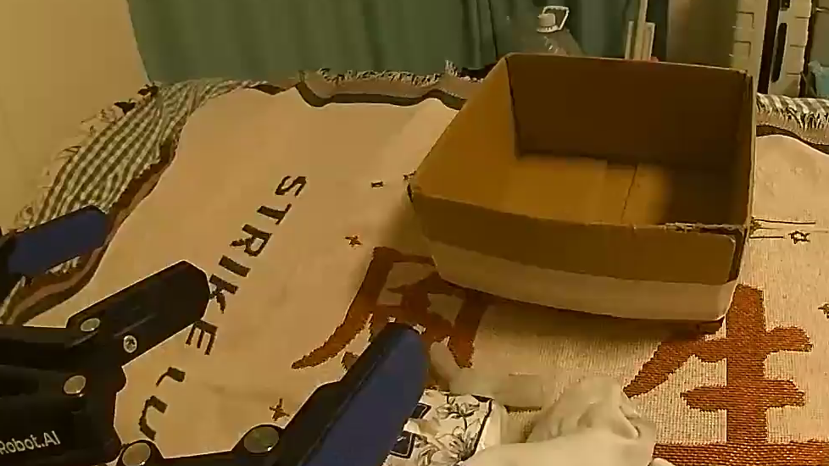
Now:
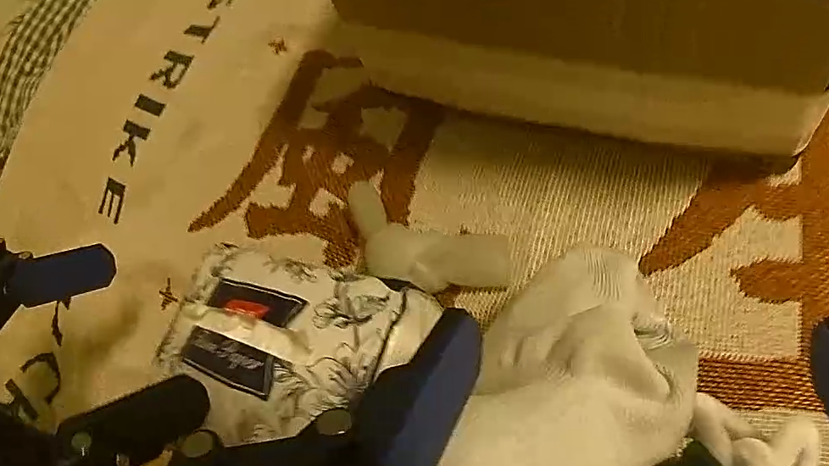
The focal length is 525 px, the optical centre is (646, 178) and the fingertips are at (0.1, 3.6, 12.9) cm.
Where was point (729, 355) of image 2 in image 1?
[681, 442]
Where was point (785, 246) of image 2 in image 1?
[716, 377]
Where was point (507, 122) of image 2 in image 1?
[534, 306]
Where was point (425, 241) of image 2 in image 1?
[487, 380]
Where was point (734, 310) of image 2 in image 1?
[683, 416]
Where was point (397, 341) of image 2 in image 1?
[488, 426]
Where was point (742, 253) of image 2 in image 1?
[687, 383]
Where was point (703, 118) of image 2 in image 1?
[657, 303]
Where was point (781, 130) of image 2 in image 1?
[705, 307]
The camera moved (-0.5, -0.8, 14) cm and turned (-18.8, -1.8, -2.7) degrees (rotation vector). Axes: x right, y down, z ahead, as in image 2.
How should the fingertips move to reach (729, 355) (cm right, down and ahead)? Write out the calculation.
In image 1: (681, 442)
Lens distortion: too large to triangulate
Depth by eye ~ 19.4 cm
Right of the camera ~ 3.2 cm
Down from the camera ~ 6.9 cm
From the fingertips = (right, down, depth) - fingertips = (3.2, 6.9, 19.4) - (0.1, 3.6, 12.9) = (3.1, 3.3, 6.5) cm
Between the fingers? no
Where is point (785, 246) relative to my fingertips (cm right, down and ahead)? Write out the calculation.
In image 1: (716, 377)
Lens distortion: small
Without the rotation = (716, 377) rotated by (18.8, 1.8, 2.7) degrees = (723, 200)
Parallax in x = 723 - 785 = -62 px
Pixels from centre = 723 - 646 = 77 px
Depth = (focal length * move right - pixels from centre * move ahead) / parallax = (525 * (-0.5) - 77 * 14) / (-62) = (-262.5 - 1078) / (-62) = -1340.5 / (-62) = 21.6 cm
Right of the camera ~ 5.9 cm
Down from the camera ~ 2.9 cm
From the fingertips = (right, down, depth) - fingertips = (5.9, 2.9, 21.6) - (0.1, 3.6, 12.9) = (5.8, -0.7, 8.7) cm
Between the fingers? no
